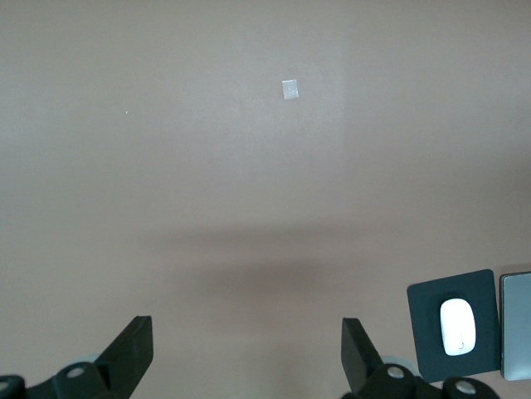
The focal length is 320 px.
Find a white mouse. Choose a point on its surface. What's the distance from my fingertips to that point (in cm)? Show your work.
Where the fingertips would meet: at (247, 324), depth ≈ 16.4 cm
White mouse: at (458, 323), depth ≈ 57.6 cm
Forward = object depth - fingertip depth = 57.6 - 16.4 = 41.2 cm
Right of the fingertips ≈ 35.4 cm
Down from the fingertips ≈ 15.6 cm
Total distance = √(forward² + right² + down²) = √(41.2² + 35.4² + 15.6²) = 56.5 cm
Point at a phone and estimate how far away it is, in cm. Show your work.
Pixel: (515, 284)
Opposite edges: (515, 273), (515, 380)
Size in pixels = 380 - 273 = 107 px
Real size ≈ 20.7 cm
Depth = focal length × real size / size in pixels = 320 × 20.7 / 107 = 61.9 cm
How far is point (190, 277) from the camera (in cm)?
58.2
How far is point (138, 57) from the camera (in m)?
0.528
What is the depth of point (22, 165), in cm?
55.1
